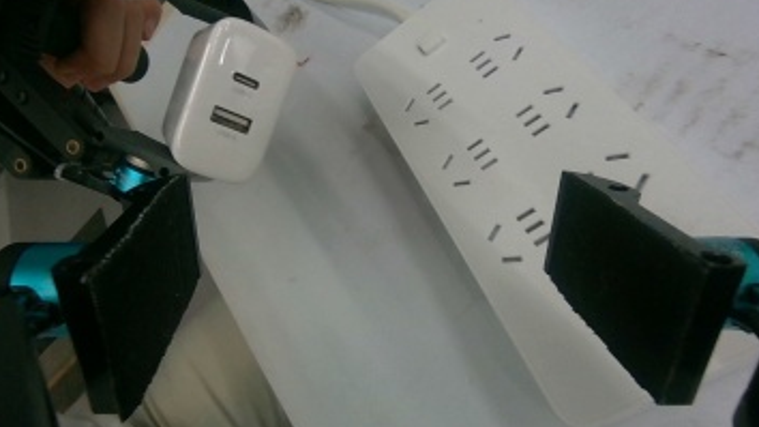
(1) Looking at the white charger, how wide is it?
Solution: 33 mm
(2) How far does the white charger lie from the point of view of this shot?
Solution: 141 mm
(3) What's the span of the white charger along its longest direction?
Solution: 48 mm
